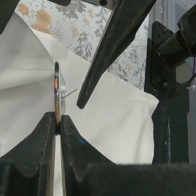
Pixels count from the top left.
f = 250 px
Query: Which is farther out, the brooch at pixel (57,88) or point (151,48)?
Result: point (151,48)
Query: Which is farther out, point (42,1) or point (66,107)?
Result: point (42,1)
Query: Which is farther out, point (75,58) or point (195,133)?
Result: point (195,133)
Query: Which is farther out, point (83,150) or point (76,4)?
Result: point (76,4)
